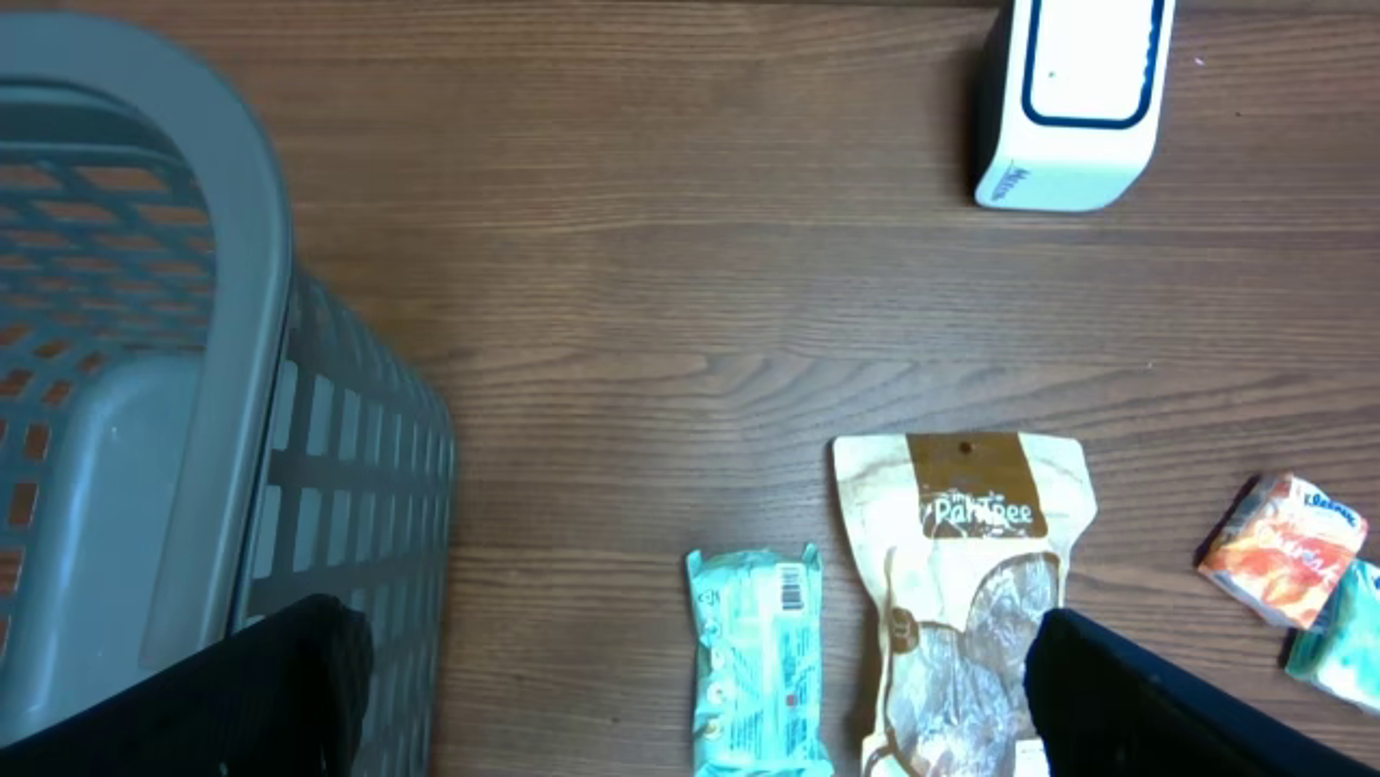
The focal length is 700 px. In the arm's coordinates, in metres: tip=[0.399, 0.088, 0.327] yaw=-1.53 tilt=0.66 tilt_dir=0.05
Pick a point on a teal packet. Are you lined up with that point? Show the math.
Teal packet: at (755, 590)
Where the gripper would land if lowered straight down: (693, 559)
Gap right in the image: about 0.035 m
Gap up in the image: about -0.016 m
Image right, in the arm's axes = (cos(yaw), sin(yaw)) = (cos(-1.53), sin(-1.53)) = (0.041, -0.999)
Image up, in the arm's axes = (-sin(yaw), cos(yaw)) = (0.999, 0.041)
Move = gap right * image right + gap up * image up = 0.035 * (0.041, -0.999) + (-0.016) * (0.999, 0.041) = (-0.015, -0.036) m
New position = tip + move = (0.399, 0.088) + (-0.015, -0.036) = (0.384, 0.052) m
Length of the move = sqrt((-0.015)^2 + (-0.036)^2) = 0.039 m
Lined up (within 0.02 m)? 0.039 >= 0.02, so no
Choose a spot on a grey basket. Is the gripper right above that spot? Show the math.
Grey basket: at (227, 439)
Where the gripper would land if lowered straight down: (693, 559)
Gap right in the image: about -0.088 m
Gap up in the image: about 0.030 m
Image right, in the arm's axes = (cos(yaw), sin(yaw)) = (cos(-1.53), sin(-1.53)) = (0.041, -0.999)
Image up, in the arm's axes = (-sin(yaw), cos(yaw)) = (0.999, 0.041)
Move = gap right * image right + gap up * image up = -0.088 * (0.041, -0.999) + 0.030 * (0.999, 0.041) = (0.026, 0.089) m
New position = tip + move = (0.399, 0.088) + (0.026, 0.089) = (0.425, 0.177) m
Length of the move = sqrt(0.026^2 + 0.089^2) = 0.093 m
Lined up (within 0.02 m)? 0.093 >= 0.02, so no
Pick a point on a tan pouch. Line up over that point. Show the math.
Tan pouch: at (971, 506)
Where the gripper would land if lowered straight down: (693, 559)
Gap right in the image: about 0.154 m
Gap up in the image: about 0.032 m
Image right, in the arm's axes = (cos(yaw), sin(yaw)) = (cos(-1.53), sin(-1.53)) = (0.041, -0.999)
Image up, in the arm's axes = (-sin(yaw), cos(yaw)) = (0.999, 0.041)
Move = gap right * image right + gap up * image up = 0.154 * (0.041, -0.999) + 0.032 * (0.999, 0.041) = (0.038, -0.153) m
New position = tip + move = (0.399, 0.088) + (0.038, -0.153) = (0.437, -0.065) m
Length of the move = sqrt(0.038^2 + (-0.153)^2) = 0.158 m
Lined up to begin with (within 0.02 m)? 0.158 >= 0.02, so no
